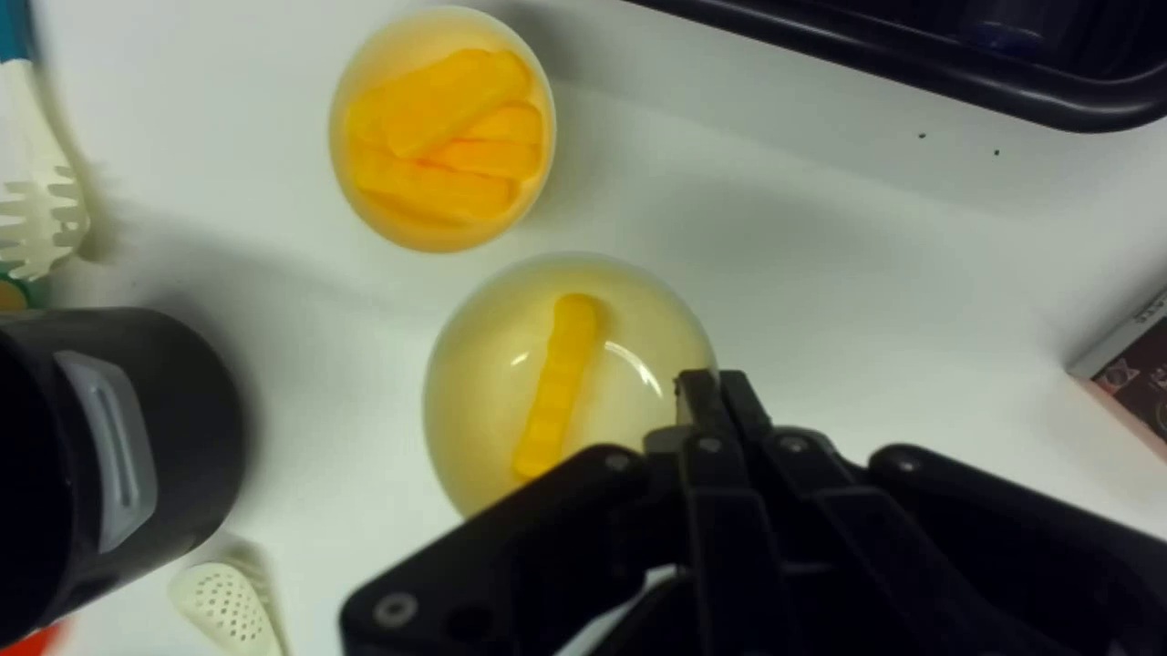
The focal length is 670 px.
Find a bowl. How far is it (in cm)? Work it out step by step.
Location: (439, 30)
Opposite edges: (329, 129), (555, 129)
Size in the image = 555 - 329 = 226 px
Physical size ≈ 8.2 cm
Distance = focal length · physical size / size in the image = 670 · 8.2 / 226 = 24.3 cm
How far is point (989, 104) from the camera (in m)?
0.198
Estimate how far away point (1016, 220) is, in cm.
22.7
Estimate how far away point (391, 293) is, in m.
0.277
